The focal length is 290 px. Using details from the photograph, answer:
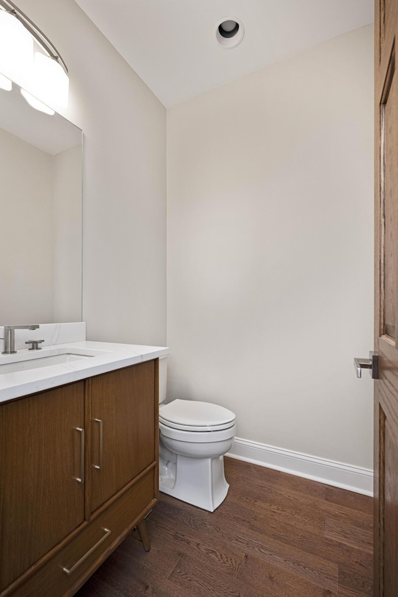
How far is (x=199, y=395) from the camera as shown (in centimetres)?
212

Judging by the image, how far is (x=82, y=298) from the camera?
5.01 ft

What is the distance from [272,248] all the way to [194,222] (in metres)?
0.64

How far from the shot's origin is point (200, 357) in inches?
83.7

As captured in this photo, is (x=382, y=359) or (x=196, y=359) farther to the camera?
(x=196, y=359)

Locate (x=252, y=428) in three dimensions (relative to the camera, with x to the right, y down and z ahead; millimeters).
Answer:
(361, 880, 1940)

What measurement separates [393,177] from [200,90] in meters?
2.05

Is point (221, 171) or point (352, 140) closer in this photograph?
point (352, 140)

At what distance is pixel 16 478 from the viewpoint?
2.21 ft

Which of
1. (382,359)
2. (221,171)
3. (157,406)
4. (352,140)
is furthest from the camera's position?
(221,171)

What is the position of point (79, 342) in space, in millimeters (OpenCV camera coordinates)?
(-619, 227, 1479)

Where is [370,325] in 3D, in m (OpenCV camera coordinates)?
(0.98, 0.15, 1.62)

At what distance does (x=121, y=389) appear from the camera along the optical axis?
3.32ft

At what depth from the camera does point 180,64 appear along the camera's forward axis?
189cm

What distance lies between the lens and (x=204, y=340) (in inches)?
83.2

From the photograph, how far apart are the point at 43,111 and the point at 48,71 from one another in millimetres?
169

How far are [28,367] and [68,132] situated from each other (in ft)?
3.81

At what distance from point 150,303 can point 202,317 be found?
397 millimetres

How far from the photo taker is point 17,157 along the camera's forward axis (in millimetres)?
1245

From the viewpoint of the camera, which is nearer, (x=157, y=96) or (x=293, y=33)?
(x=293, y=33)

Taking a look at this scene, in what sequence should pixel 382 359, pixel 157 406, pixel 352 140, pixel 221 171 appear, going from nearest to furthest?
pixel 382 359, pixel 157 406, pixel 352 140, pixel 221 171

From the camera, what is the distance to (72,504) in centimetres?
82

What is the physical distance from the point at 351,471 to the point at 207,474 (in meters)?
0.84
